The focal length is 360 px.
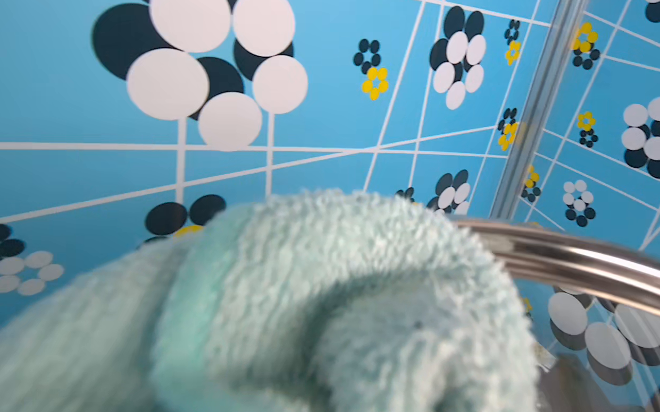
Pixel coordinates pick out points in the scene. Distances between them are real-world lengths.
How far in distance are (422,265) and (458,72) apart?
49.3 centimetres

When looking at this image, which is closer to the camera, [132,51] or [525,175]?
[132,51]

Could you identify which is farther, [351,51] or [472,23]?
[472,23]

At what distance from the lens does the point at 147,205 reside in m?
0.364

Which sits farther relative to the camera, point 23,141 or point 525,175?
point 525,175

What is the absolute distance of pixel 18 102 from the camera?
0.285 metres

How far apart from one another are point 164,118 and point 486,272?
323 millimetres

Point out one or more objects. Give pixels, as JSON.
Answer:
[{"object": "cloth", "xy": [322, 331]}]

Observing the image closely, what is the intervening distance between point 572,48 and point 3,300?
2.447 ft

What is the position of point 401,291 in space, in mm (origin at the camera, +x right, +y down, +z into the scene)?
(13, 14, 65)

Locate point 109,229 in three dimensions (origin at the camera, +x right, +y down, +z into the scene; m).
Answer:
(-0.183, 0.015, 0.360)

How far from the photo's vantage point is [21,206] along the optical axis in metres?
0.319

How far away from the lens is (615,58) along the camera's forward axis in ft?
1.511

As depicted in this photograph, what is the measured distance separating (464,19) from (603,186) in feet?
1.184

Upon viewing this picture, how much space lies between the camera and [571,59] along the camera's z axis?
1.694ft

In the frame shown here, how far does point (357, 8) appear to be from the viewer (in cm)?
36.2

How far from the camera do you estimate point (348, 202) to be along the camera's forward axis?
72 millimetres

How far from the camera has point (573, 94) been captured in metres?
0.527
